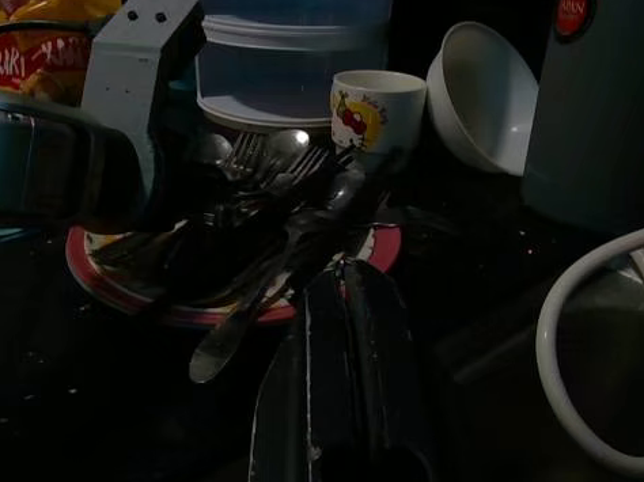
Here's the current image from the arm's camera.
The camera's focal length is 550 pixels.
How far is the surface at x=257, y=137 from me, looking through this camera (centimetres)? 43.8 centimetres
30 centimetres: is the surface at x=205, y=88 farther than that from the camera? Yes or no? Yes
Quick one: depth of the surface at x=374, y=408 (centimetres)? 7.1 centimetres
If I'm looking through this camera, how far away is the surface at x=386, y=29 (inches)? 22.5 inches
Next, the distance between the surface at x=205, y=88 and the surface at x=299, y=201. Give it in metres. 0.321 metres
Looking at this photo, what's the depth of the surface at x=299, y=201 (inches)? 14.6 inches
